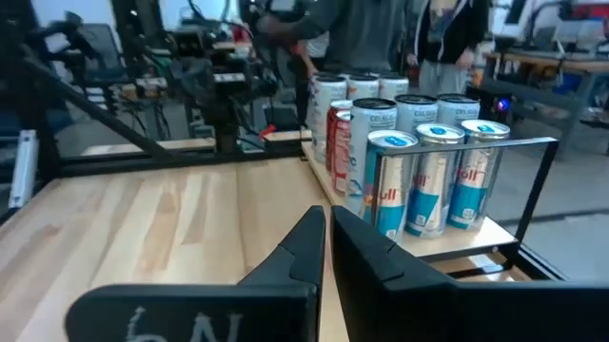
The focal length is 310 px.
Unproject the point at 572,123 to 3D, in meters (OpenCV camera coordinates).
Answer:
(2.438, -0.404, 2.760)

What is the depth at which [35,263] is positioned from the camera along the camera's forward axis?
1.366 ft

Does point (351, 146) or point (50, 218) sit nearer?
point (351, 146)

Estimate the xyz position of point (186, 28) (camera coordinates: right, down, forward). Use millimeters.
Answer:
(-189, -228, 500)

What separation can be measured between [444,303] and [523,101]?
4003 mm

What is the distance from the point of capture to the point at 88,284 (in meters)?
0.382

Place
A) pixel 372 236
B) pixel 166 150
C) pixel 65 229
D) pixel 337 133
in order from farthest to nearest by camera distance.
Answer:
pixel 166 150, pixel 65 229, pixel 337 133, pixel 372 236

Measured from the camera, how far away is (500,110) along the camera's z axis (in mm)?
3236

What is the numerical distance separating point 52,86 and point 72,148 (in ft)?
0.563

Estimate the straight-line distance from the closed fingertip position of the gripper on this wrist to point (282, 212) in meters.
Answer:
0.421

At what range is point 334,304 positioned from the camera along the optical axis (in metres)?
0.353

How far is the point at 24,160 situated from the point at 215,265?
454 mm

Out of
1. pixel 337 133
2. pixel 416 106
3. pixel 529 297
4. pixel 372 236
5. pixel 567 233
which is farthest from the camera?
pixel 567 233

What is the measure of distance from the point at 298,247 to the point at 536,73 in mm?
3974

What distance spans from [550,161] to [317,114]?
0.346 metres

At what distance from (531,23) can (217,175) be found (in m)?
3.828

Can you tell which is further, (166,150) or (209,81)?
(166,150)

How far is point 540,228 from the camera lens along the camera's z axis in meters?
1.819

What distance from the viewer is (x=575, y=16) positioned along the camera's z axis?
285.2 cm

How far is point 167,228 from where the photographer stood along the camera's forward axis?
486 millimetres

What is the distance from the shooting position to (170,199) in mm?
564

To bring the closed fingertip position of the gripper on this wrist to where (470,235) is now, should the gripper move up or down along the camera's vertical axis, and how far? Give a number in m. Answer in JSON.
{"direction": "down", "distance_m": 0.066}

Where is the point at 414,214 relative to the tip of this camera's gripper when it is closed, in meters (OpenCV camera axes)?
(0.128, 0.038, 0.273)

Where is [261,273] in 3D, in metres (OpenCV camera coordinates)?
(-0.008, 0.021, 0.062)

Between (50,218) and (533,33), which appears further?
(533,33)

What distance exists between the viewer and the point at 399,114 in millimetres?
385

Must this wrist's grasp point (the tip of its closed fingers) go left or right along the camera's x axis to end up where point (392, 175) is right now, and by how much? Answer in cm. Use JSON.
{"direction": "right", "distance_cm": 8.3}
